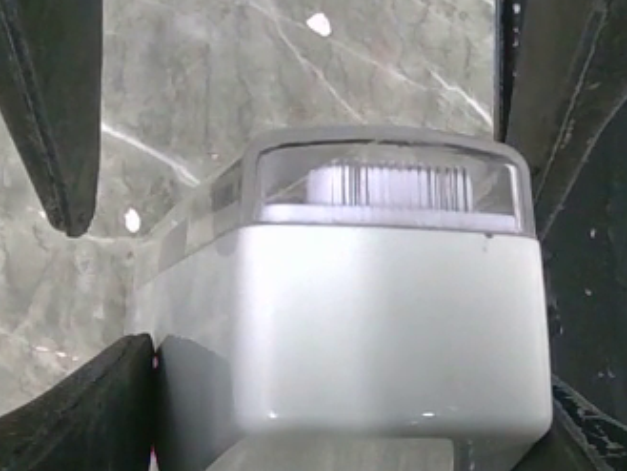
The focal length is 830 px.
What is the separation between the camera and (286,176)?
0.099 metres

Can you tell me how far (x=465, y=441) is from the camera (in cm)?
9.3

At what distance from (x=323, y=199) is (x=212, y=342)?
0.022 meters

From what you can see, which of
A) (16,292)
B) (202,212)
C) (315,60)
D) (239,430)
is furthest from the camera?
(315,60)

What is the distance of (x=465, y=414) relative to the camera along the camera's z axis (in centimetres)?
9.1

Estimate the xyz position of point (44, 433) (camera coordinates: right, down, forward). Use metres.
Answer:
(-0.031, 0.023, 0.098)

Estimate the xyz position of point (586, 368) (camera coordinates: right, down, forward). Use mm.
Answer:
(103, 50, 304)

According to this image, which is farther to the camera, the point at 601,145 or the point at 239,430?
the point at 601,145

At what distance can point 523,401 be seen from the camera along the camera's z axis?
0.093 meters

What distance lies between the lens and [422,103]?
32.3 cm

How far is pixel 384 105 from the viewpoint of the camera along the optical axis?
0.321m

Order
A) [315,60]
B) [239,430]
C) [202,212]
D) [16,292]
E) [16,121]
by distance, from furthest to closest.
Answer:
[315,60], [16,292], [16,121], [202,212], [239,430]

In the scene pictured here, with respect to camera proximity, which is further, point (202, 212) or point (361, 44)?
point (361, 44)

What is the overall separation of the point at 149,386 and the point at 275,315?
5.2 cm

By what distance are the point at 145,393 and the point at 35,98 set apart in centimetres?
5.0

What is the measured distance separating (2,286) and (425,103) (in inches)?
6.65

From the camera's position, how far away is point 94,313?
28.4 centimetres

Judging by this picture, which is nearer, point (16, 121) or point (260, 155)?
point (260, 155)

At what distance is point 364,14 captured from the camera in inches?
13.01

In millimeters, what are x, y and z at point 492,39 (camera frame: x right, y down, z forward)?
(74, -80, 336)

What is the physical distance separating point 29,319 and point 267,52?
0.131 meters

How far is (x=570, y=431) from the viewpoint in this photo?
0.321 ft

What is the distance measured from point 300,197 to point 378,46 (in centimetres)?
24.1
